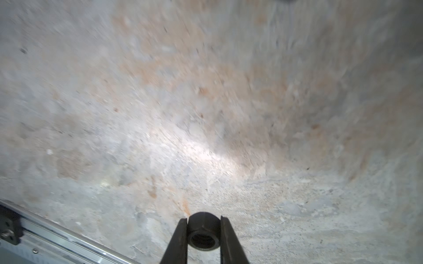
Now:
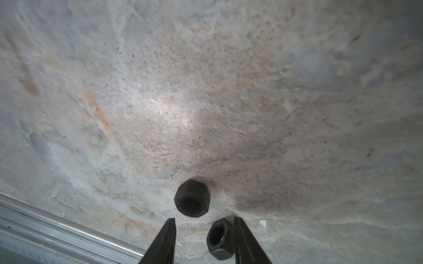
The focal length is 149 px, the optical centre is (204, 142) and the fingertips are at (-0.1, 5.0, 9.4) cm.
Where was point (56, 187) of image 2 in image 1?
[138, 240]
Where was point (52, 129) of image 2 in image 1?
[154, 212]
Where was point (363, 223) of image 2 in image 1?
out of view
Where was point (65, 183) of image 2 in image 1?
[147, 238]
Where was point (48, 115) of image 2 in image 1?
[155, 206]
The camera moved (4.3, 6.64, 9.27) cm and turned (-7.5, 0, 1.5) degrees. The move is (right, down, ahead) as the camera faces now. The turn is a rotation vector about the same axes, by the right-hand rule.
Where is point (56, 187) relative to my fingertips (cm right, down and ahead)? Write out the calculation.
Match in image 1: (138, 240)
Lens distortion: small
With the camera's turn undone = (138, 240) rotated by (7.5, 0, -1.5) degrees = (145, 216)
Parallax in x = 145 - 56 = 89 px
Pixels from centre = 145 - 204 = -59 px
Depth = (focal length · move right - pixels from centre · move ahead) / parallax = (149 · 4.3 - (-59) · 9.27) / 89 = (640.7 - (-546.93)) / 89 = 1187.63 / 89 = 13.3 cm
Right of the camera ≈ -13.3 cm
Down from the camera ≈ 3.8 cm
Offset = (right, down, depth) - fingertips = (-13.3, 3.8, 13.3) - (-0.1, 5.0, 9.4) = (-13.2, -1.2, 3.9) cm
Between the fingers? no
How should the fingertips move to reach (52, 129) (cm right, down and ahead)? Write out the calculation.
Match in image 1: (154, 212)
Lens distortion: small
With the camera's turn undone = (154, 212) rotated by (7.5, 0, -1.5) degrees = (158, 191)
Parallax in x = 158 - 52 = 106 px
Pixels from centre = 158 - 204 = -46 px
Depth = (focal length · move right - pixels from centre · move ahead) / parallax = (149 · 4.3 - (-46) · 9.27) / 106 = (640.7 - (-426.42)) / 106 = 1067.12 / 106 = 10.1 cm
Right of the camera = (x - centre x) · depth / focal length = (52 - 204) · 10.1 / 149 = -10.3 cm
Down from the camera = (y - centre y) · depth / focal length = (129 - 142) · 10.1 / 149 = -0.9 cm
Offset = (right, down, depth) - fingertips = (-10.3, -0.9, 10.1) - (-0.1, 5.0, 9.4) = (-10.2, -5.9, 0.7) cm
Between the fingers? no
